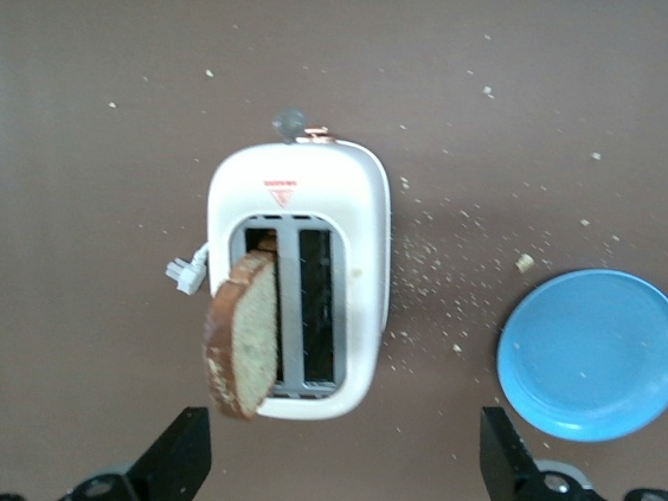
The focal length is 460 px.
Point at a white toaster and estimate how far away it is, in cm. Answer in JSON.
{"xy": [318, 191], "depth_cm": 33.3}
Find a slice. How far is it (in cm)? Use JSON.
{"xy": [242, 320], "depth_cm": 30.2}
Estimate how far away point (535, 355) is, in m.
0.51
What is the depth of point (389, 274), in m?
0.49
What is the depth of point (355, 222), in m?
0.34
